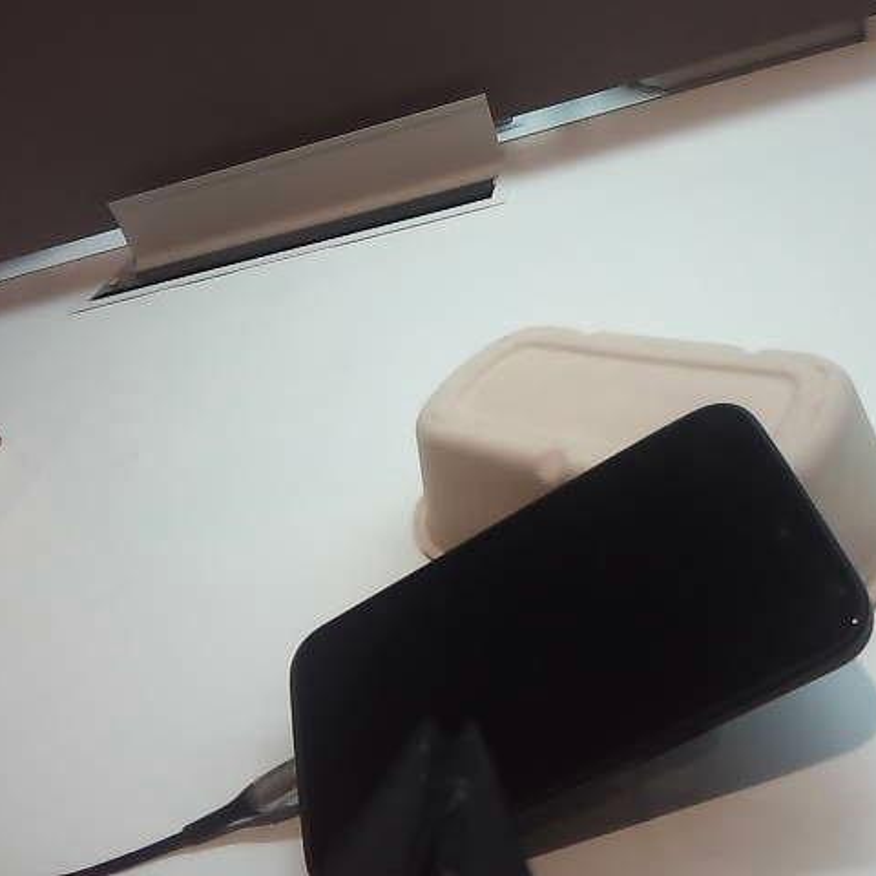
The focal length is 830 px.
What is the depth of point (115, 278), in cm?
76.6
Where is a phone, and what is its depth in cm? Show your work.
Location: (674, 588)
Edges: (298, 773), (816, 514)
Size in the image = √((816 - 298)² + (773 - 514)²) = 579 px
Actual size ≈ 15.9 cm
Distance from the camera = focal length × actual size / size in the image = 830 × 15.9 / 579 = 22.8 cm
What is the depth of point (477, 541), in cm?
24.8
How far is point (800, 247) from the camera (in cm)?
43.9
